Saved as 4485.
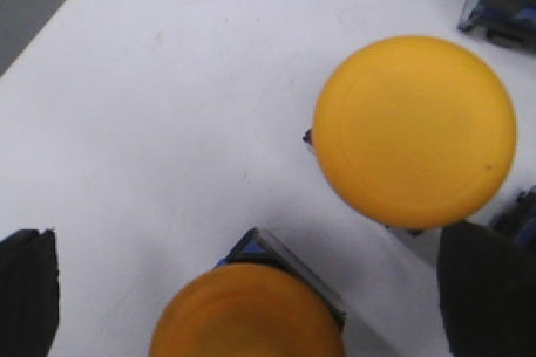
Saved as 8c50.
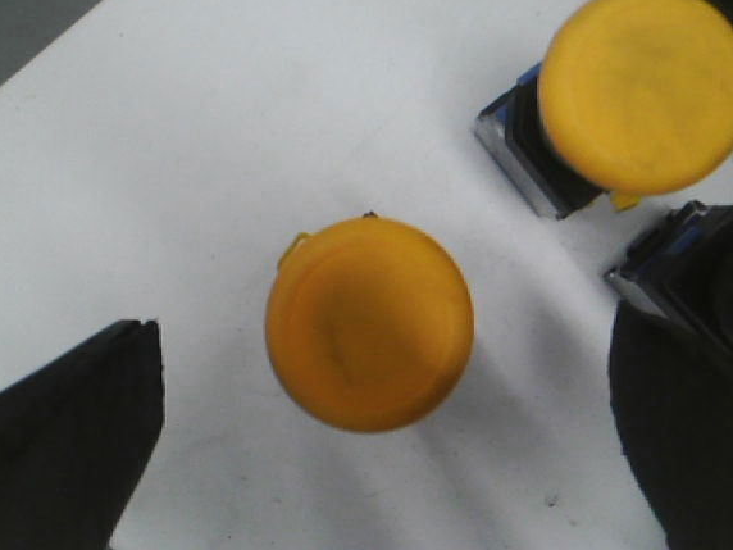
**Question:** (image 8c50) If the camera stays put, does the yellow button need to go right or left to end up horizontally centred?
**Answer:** left

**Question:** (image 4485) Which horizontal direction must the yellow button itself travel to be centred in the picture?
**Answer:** left

